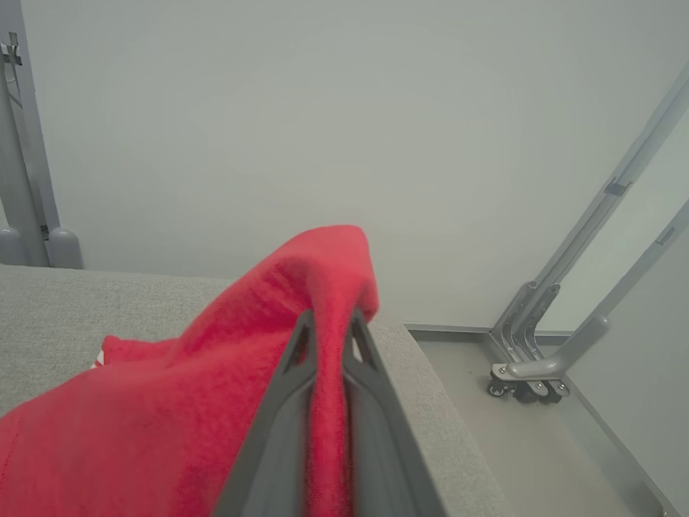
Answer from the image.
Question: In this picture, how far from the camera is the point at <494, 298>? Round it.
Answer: 84 cm

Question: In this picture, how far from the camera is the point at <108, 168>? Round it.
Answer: 50 cm

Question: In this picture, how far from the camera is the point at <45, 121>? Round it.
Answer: 45 cm

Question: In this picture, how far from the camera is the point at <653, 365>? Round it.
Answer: 66 cm

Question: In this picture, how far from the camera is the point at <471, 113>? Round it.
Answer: 58 cm

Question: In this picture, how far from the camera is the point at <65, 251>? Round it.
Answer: 53 cm

